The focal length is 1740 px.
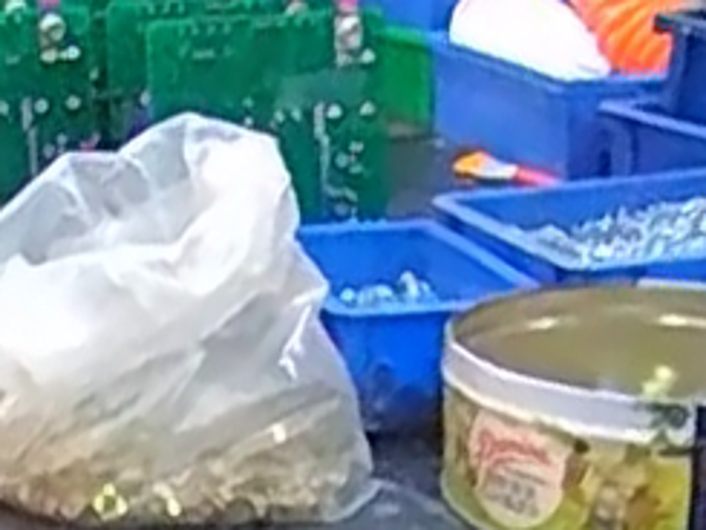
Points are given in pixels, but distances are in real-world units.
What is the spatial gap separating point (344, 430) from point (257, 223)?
0.089 m

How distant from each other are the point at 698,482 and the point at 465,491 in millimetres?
87

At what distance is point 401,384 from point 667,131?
396 mm

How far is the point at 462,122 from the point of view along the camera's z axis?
128.8cm

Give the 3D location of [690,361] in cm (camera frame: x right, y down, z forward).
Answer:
(13.6, 4.0, 72.6)

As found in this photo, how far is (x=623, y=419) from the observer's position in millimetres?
581

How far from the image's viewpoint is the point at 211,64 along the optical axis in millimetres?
883

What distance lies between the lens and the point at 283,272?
0.649 meters

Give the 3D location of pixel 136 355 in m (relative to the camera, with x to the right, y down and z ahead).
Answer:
(-0.078, 0.033, 0.626)

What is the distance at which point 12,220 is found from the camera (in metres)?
0.705

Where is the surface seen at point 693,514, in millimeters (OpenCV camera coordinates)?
(112, 83, 588)

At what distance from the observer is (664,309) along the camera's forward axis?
0.718m

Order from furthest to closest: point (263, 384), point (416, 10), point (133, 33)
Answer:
point (416, 10)
point (133, 33)
point (263, 384)

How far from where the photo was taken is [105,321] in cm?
62.2

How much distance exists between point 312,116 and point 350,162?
3.0 cm

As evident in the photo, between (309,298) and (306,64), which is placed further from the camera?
(306,64)

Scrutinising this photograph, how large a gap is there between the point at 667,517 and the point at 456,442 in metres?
0.083

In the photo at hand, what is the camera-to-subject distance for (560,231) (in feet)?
2.895

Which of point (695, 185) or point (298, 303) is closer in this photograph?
point (298, 303)

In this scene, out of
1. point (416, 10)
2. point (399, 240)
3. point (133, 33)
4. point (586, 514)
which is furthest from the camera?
point (416, 10)

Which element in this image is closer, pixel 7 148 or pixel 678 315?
pixel 678 315

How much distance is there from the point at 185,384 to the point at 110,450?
3.7 centimetres

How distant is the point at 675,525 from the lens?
0.586m
